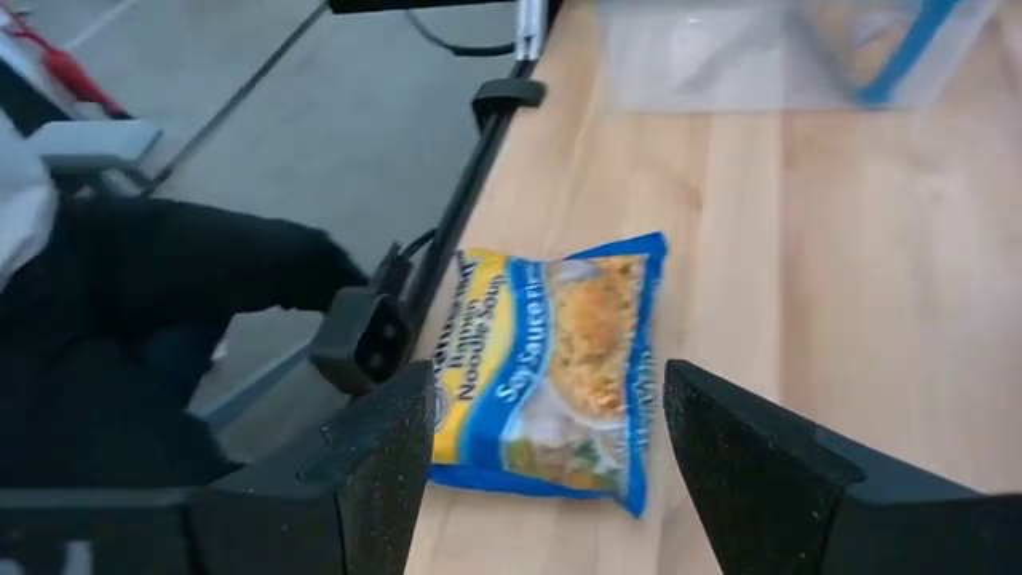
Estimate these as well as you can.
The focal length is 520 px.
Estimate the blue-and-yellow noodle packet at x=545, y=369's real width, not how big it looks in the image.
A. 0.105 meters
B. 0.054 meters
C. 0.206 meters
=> A.
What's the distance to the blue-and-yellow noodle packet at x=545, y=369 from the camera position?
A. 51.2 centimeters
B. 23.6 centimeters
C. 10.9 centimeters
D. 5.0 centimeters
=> B.
